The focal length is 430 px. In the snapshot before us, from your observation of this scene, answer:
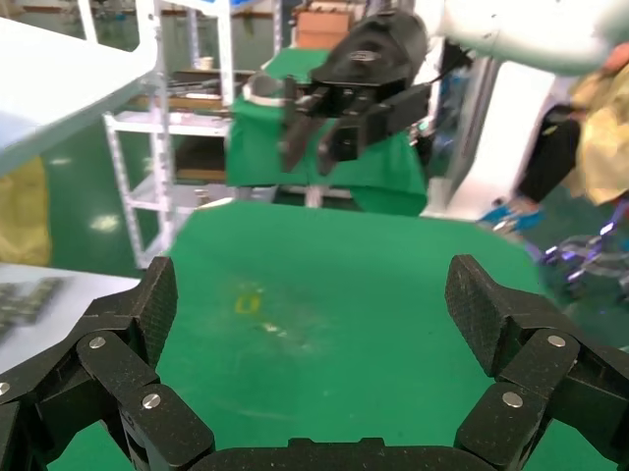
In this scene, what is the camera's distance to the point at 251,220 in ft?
2.566

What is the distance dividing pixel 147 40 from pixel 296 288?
40.6cm

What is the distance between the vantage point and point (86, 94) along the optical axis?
1.476 ft

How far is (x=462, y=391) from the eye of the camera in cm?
50.8

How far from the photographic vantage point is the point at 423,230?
807 mm

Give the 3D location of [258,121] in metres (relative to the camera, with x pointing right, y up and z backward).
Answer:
(-0.170, 0.346, -1.287)

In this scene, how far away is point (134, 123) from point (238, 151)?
36.9cm

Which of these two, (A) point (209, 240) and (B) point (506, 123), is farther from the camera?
(B) point (506, 123)

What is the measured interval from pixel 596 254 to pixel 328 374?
192.9 cm

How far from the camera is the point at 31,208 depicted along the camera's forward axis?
2.578 ft

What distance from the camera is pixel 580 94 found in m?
1.870

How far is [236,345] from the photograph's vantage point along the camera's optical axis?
0.527 metres

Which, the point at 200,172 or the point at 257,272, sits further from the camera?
the point at 200,172

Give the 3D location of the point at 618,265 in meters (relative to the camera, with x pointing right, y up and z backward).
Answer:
(1.399, -0.139, -2.078)

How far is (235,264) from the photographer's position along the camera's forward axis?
26.26 inches

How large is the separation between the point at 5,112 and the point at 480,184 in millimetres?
1792

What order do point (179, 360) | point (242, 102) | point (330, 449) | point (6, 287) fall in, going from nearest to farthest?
1. point (330, 449)
2. point (179, 360)
3. point (6, 287)
4. point (242, 102)

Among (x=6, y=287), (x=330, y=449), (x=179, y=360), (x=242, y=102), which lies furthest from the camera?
(x=242, y=102)

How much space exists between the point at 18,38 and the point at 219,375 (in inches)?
19.25

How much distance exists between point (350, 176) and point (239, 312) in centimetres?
87.6

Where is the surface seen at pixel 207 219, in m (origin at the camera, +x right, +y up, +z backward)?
(-0.197, 0.030, -0.772)

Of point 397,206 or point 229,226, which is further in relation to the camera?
point 397,206

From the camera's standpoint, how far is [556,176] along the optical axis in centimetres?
173.0
